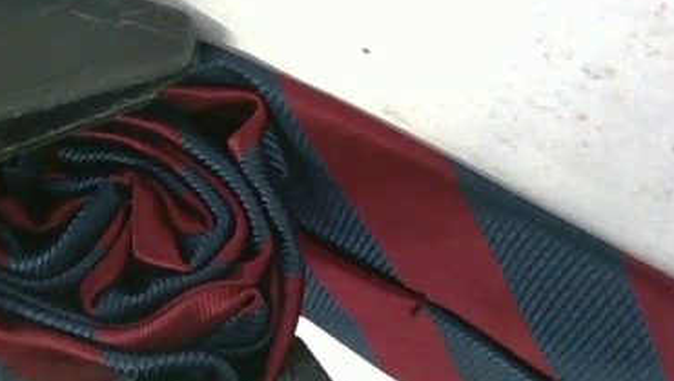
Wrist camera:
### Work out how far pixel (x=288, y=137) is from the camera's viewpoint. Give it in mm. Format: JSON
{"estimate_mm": 133}

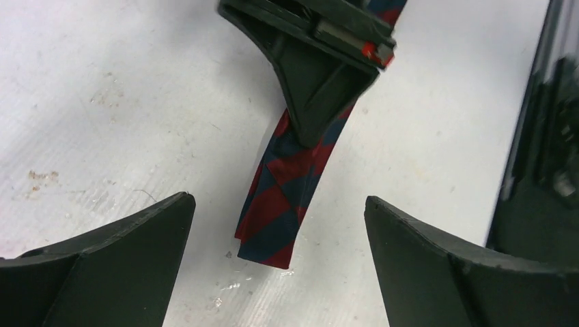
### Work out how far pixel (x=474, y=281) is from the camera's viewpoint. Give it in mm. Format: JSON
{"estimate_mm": 61}

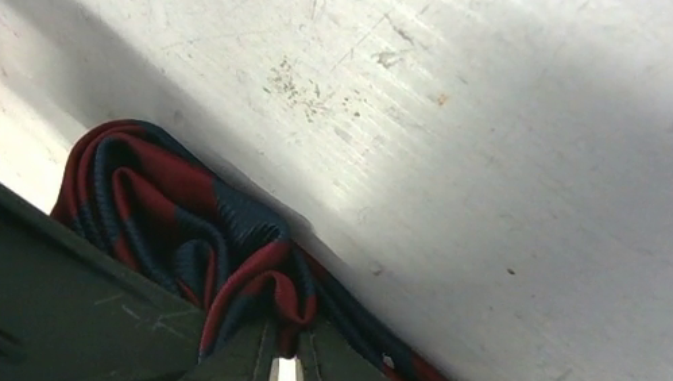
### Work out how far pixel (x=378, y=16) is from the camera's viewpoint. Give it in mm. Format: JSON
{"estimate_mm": 76}

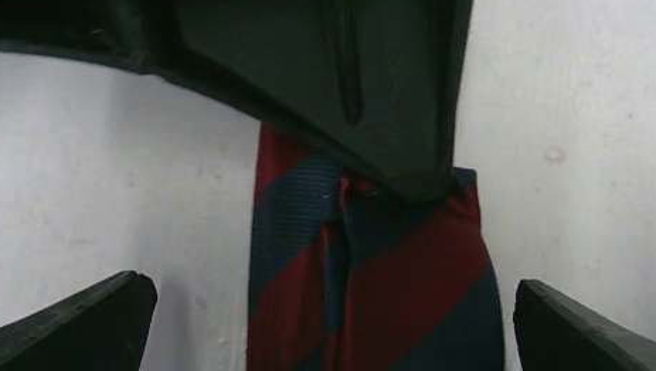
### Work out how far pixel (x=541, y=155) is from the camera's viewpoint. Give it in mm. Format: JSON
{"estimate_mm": 174}

